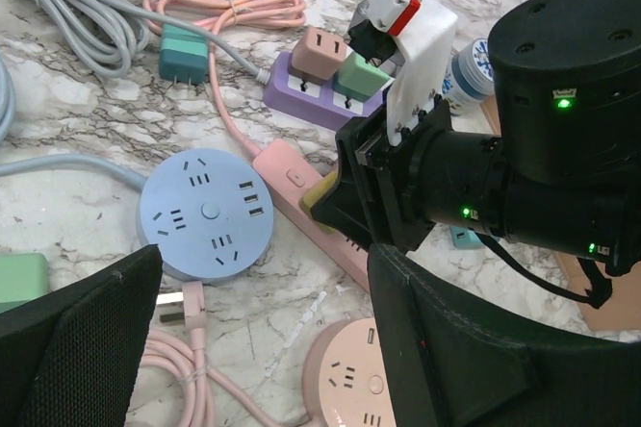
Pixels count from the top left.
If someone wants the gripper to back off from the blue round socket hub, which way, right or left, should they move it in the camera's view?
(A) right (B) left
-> (A)
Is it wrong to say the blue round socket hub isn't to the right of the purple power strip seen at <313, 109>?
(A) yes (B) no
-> (B)
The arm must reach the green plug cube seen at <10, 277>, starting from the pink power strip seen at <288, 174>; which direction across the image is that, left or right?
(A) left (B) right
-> (A)
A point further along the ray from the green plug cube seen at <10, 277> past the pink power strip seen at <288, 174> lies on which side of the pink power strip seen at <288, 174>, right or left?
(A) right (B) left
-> (A)
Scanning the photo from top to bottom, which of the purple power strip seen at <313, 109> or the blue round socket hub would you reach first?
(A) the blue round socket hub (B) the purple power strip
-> (B)
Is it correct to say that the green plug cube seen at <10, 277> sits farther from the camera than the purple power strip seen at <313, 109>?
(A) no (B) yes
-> (A)
